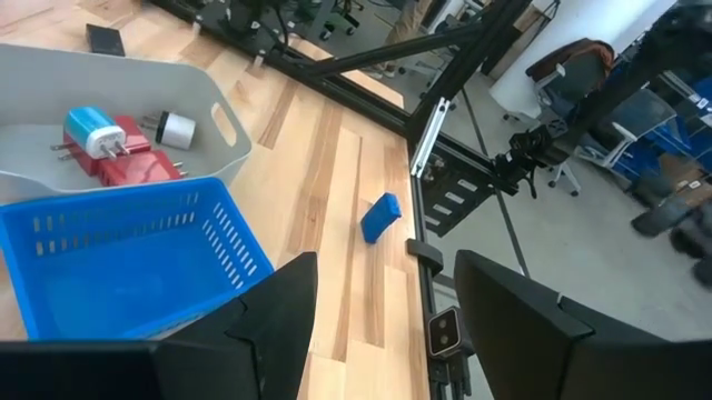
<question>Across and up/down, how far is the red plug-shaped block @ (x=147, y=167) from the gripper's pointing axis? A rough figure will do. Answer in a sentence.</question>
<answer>The alignment correction needed for the red plug-shaped block @ (x=147, y=167) in the gripper frame is 8 inches to the left and 1 inch down.</answer>
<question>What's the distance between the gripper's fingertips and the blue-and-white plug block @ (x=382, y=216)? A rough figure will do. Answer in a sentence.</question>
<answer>The straight-line distance between the gripper tips and the blue-and-white plug block @ (x=382, y=216) is 13 inches.</answer>
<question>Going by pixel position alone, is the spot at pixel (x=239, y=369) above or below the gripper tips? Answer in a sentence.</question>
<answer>In the image, the spot at pixel (x=239, y=369) is below the gripper tips.</answer>
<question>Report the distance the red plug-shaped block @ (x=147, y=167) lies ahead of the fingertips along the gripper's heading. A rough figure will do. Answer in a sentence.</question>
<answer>Moving straight along its axis, the tool tip reaches the level of the red plug-shaped block @ (x=147, y=167) after 9 inches.</answer>
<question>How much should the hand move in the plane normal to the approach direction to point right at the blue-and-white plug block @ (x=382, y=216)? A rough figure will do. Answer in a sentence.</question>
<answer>The sideways and vertical offset from the gripper's axis to the blue-and-white plug block @ (x=382, y=216) is 1 inch to the right and 4 inches down.</answer>
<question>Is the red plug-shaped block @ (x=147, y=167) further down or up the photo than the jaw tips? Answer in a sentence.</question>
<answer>The red plug-shaped block @ (x=147, y=167) is further up in the photo.</answer>
